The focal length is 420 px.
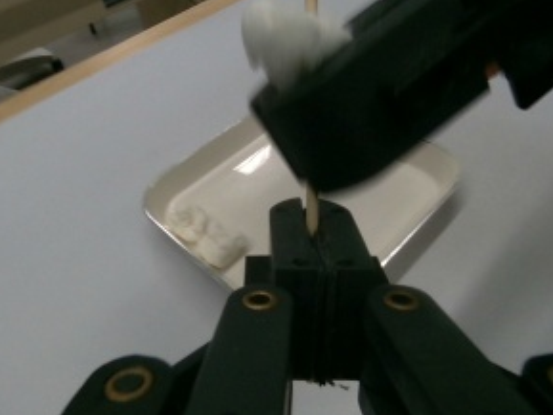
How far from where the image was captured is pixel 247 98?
351 mm

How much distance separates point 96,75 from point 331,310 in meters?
0.424

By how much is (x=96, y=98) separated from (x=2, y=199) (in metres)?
0.133

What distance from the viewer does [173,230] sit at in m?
0.246

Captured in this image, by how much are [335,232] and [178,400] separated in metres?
0.049

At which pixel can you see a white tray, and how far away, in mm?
[421, 184], 253 mm

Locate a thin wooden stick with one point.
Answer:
(309,205)

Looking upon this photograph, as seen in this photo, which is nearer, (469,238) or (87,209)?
(469,238)

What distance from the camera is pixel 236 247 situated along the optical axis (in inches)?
9.04

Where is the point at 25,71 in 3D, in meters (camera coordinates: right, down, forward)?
(-1.005, -0.544, 1.627)

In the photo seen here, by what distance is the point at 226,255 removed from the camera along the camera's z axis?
0.743 feet

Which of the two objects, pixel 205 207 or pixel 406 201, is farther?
pixel 205 207

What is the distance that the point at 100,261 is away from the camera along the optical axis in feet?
0.826

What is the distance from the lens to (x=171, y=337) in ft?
0.688

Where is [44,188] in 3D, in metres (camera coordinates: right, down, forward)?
(-0.176, -0.014, 0.309)

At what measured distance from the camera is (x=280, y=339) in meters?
0.062

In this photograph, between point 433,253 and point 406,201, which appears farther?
point 406,201

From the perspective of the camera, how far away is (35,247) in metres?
0.268

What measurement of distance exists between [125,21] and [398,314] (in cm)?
221.4
